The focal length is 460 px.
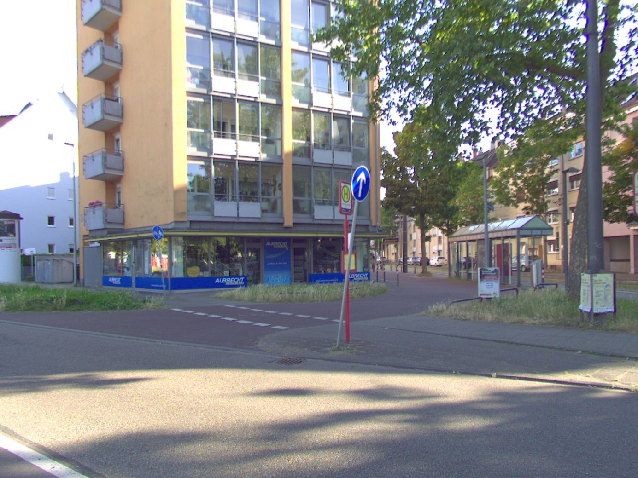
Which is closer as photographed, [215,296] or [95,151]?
[215,296]

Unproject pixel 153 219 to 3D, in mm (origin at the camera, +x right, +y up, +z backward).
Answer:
(-7960, 926, -21709)

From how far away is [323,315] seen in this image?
13169 mm

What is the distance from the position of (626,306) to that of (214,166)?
16.9 metres

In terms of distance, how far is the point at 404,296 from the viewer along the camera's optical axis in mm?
18610

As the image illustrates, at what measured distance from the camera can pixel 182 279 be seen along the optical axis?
68.3 ft

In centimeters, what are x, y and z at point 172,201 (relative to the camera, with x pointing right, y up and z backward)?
(-629, 157, -1945)

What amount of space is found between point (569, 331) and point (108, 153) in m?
24.2

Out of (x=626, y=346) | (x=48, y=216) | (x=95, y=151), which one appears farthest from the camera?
(x=48, y=216)

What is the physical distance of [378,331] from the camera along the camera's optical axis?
1037 centimetres

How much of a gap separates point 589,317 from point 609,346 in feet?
11.1

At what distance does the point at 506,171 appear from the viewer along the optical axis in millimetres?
42449

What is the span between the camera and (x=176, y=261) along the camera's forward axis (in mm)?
20791

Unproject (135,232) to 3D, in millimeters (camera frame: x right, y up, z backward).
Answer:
(-9287, 319, -22891)

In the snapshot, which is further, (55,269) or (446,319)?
(55,269)

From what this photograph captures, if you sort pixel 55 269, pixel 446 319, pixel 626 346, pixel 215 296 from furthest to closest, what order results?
pixel 55 269 > pixel 215 296 > pixel 446 319 > pixel 626 346

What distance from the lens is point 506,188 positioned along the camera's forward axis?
4314 centimetres

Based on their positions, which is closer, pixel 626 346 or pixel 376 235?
pixel 626 346

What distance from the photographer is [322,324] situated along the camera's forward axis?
1167 cm

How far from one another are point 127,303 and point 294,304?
18.8 ft

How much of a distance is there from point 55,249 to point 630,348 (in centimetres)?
4876

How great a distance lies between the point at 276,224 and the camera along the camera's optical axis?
72.1 feet

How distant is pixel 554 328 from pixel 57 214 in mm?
47280
